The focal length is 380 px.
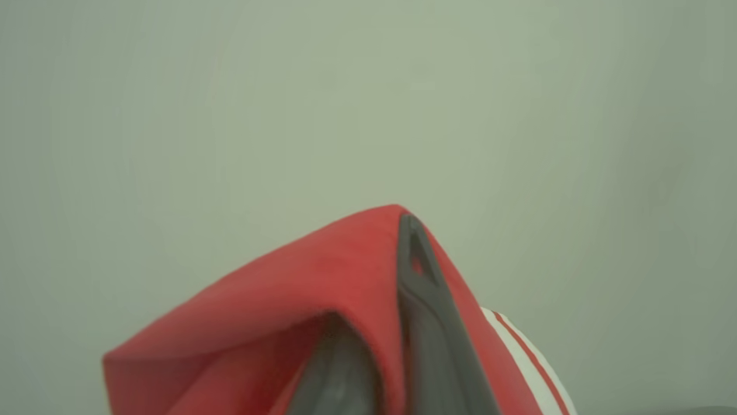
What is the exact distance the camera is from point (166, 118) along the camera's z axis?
1.517 feet

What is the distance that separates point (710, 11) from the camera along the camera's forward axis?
55.6 cm

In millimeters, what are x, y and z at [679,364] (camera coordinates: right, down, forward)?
(593, 302, 652)

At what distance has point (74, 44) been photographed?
43.0cm

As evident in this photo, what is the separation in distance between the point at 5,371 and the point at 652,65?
96.3 cm

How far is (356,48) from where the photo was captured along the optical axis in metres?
0.491

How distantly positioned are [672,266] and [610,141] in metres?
0.272

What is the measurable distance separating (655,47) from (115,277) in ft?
2.693

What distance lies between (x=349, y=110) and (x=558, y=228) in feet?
1.195

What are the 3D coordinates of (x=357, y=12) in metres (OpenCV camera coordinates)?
(-0.013, -0.243, 0.484)

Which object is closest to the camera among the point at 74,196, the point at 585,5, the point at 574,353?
the point at 74,196

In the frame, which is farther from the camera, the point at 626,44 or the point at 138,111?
the point at 626,44

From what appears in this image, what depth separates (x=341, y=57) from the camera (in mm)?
490

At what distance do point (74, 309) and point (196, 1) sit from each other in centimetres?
38.0

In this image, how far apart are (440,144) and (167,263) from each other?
0.378m

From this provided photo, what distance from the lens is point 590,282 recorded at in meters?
0.593

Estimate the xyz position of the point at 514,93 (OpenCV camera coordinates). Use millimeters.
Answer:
(206, -162, 526)

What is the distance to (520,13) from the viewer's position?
0.512 m

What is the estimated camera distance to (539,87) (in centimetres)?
53.1

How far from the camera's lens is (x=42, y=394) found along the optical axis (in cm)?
46.7

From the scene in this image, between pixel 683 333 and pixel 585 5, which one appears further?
pixel 683 333

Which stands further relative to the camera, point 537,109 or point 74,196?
point 537,109

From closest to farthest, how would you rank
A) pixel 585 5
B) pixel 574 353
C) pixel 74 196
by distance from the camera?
pixel 74 196 → pixel 585 5 → pixel 574 353
